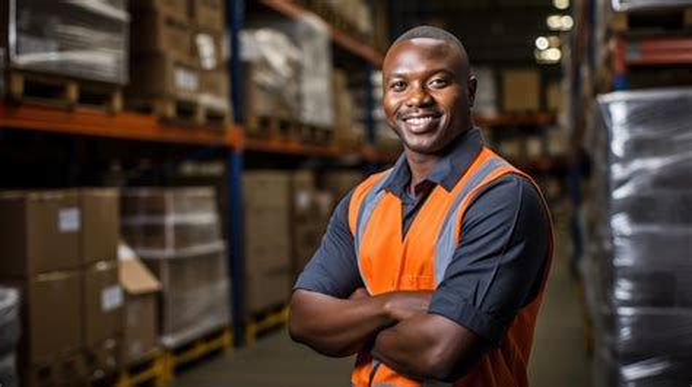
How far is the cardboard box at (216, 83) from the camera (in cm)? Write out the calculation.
Edge pixels: (200, 83), (230, 83)
Actual size ≈ 22.9 cm
Size in pixels = 230 − 200 = 30 px
Focal length ≈ 810 px
Depth = focal length × actual size ÷ size in pixels = 810 × 22.9 ÷ 30 = 618.3 cm
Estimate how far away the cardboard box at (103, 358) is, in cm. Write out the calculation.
Edge pixels: (107, 338), (106, 382)
Actual size ≈ 24.5 cm
Size in pixels = √((107 − 106)² + (382 − 338)²) = 44 px
Depth = focal length × actual size ÷ size in pixels = 810 × 24.5 ÷ 44 = 451.0 cm
